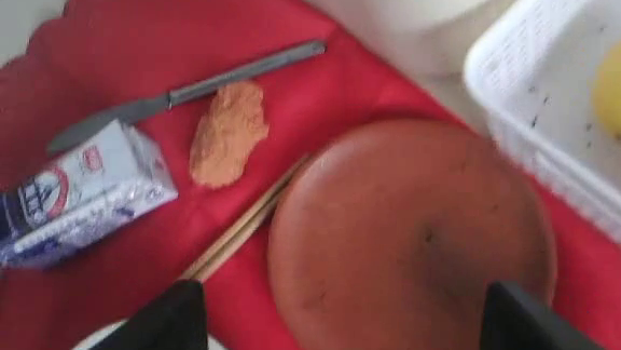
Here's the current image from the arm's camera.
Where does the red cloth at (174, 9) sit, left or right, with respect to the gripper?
left

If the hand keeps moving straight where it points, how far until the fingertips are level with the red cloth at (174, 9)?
approx. 289 mm

